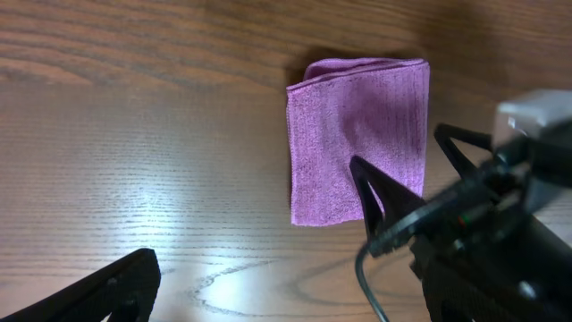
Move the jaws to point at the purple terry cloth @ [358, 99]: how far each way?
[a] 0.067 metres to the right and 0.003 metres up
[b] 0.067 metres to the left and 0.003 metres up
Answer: a
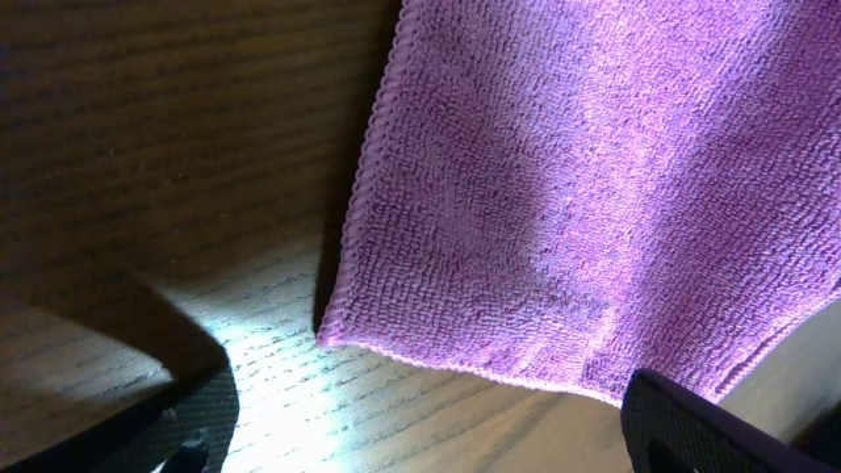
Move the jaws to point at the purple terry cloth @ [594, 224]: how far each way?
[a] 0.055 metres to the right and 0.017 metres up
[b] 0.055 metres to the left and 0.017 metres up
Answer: a
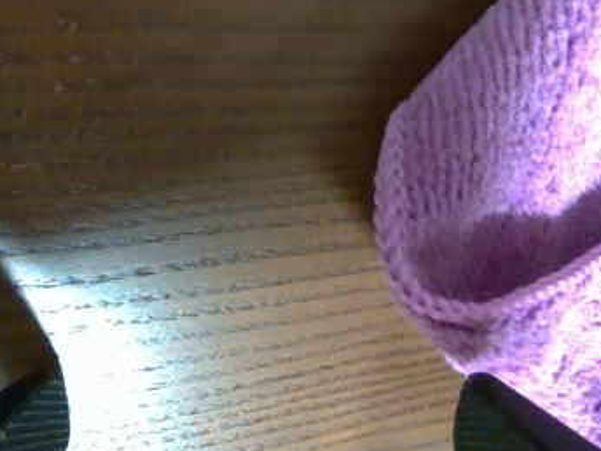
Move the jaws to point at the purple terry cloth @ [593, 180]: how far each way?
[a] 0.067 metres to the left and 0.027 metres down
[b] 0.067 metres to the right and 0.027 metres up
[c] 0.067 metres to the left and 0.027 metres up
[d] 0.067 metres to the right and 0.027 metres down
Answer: b
